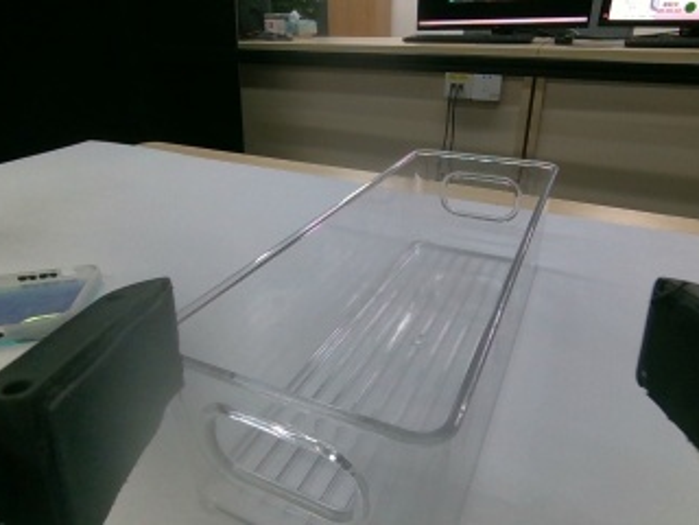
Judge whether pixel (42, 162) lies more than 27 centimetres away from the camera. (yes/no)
yes
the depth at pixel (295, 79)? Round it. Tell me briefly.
About 168 centimetres from the camera.
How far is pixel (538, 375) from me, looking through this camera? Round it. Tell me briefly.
24 centimetres from the camera.
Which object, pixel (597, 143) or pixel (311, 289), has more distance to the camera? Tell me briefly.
That would be pixel (597, 143).
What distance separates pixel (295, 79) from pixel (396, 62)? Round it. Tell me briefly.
It comes to 59 centimetres.
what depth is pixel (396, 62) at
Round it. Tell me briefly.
Maybe 119 centimetres.
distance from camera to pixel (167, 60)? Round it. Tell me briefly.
Close to 128 centimetres.
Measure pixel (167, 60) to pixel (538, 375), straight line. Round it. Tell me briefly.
Around 134 centimetres.
